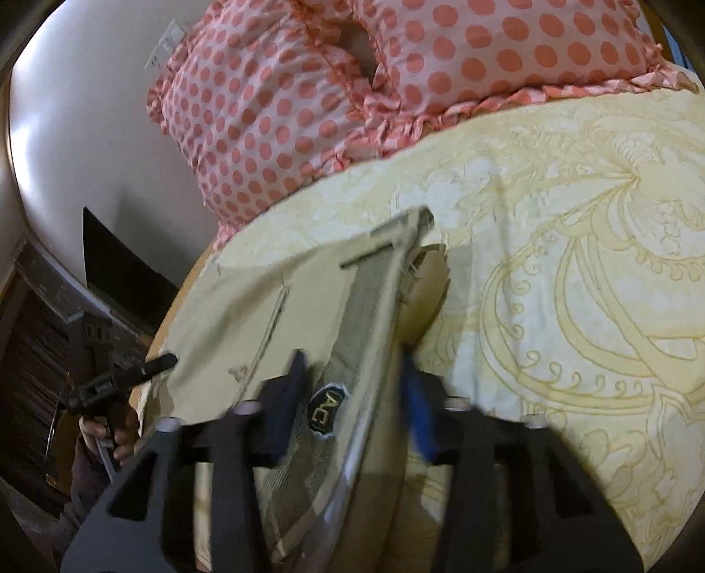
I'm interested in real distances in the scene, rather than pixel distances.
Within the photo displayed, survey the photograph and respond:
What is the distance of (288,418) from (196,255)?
1058mm

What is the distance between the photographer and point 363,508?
6.7 cm

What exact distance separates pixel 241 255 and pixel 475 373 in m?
0.393

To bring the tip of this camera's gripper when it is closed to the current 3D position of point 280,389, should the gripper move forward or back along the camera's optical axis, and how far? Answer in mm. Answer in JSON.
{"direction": "back", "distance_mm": 37}

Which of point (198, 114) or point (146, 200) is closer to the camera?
point (198, 114)

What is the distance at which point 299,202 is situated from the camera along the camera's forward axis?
0.377m

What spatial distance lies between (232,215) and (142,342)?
253.2 centimetres

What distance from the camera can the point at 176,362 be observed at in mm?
235

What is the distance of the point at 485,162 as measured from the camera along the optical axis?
17.0 cm

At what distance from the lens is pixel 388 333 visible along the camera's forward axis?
0.106m

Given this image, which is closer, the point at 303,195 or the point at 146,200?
the point at 303,195

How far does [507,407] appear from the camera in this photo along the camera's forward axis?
0.260 ft

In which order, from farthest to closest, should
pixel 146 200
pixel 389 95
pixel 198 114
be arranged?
pixel 146 200
pixel 198 114
pixel 389 95

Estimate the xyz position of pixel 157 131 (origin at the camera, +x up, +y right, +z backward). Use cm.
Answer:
(44.0, -55.0, -52.3)

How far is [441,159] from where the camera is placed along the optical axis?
0.703 ft

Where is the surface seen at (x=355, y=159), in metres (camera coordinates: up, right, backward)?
(0.168, 0.005, -0.331)

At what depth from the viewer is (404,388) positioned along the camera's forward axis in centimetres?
9.4

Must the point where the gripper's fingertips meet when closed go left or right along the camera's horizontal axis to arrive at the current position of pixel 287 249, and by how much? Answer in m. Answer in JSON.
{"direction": "left", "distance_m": 0.073}

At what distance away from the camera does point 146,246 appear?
978 mm

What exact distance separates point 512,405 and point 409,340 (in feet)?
0.174

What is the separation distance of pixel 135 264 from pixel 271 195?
74.9 centimetres

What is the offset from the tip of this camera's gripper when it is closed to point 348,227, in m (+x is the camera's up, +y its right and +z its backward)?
(0.090, -0.005, -0.108)

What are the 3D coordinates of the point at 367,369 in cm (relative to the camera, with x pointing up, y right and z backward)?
(-3.1, 0.6, -9.9)

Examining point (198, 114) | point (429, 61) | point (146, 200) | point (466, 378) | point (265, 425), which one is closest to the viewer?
point (265, 425)

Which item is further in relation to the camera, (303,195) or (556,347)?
(303,195)

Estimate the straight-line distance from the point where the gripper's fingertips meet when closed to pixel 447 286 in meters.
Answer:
0.059

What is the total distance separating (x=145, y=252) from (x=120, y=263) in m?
0.262
